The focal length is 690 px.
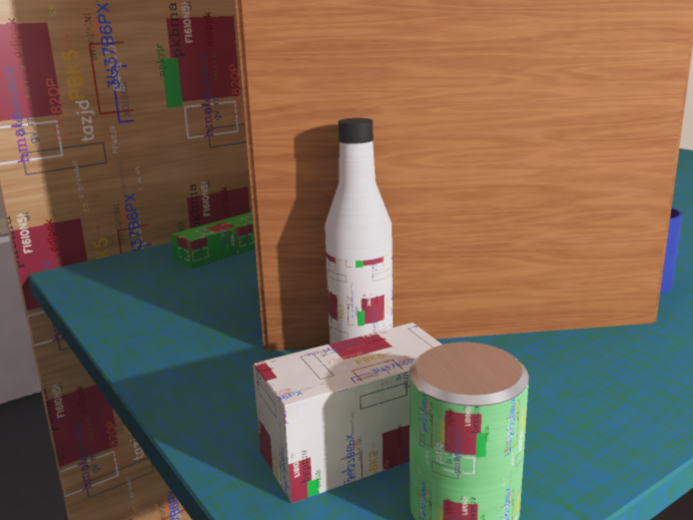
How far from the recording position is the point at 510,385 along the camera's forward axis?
410mm

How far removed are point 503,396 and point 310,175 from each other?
1.001 feet

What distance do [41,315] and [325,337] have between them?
1.508 ft

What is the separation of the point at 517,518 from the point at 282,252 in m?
0.321

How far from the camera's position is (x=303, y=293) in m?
0.673

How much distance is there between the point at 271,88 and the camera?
1.977ft

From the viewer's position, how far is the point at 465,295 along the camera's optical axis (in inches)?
27.14

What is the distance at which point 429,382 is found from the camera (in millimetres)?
416

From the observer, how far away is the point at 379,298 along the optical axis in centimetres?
61.7

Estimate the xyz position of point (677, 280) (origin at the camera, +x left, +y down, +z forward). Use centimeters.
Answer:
(-40.1, 2.4, 82.5)

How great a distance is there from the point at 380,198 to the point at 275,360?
176 mm

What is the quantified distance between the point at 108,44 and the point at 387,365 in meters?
0.624

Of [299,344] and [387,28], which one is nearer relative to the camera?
[387,28]

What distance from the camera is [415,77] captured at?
610 mm

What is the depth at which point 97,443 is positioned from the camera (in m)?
1.038

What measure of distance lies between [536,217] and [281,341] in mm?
278

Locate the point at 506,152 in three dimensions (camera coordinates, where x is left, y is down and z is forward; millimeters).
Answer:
(-150, -101, 641)

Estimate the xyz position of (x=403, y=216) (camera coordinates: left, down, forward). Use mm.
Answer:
(-54, -41, 655)

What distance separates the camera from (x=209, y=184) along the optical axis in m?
1.024
